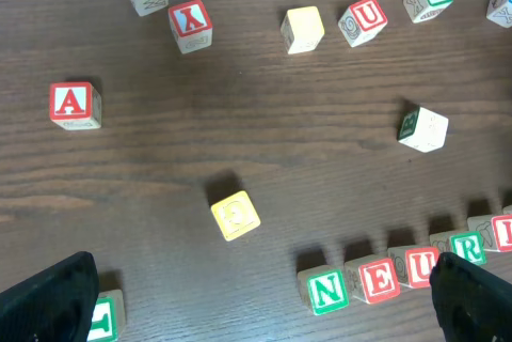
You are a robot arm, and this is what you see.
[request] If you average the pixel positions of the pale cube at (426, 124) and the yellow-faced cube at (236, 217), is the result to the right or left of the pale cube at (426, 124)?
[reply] left
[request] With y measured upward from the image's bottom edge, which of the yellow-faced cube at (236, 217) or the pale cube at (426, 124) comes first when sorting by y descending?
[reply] the pale cube
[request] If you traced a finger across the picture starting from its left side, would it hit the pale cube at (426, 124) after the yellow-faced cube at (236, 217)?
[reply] yes
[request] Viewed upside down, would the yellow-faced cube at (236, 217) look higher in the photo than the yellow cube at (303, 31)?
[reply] yes
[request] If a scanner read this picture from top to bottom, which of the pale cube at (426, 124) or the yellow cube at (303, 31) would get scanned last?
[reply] the pale cube
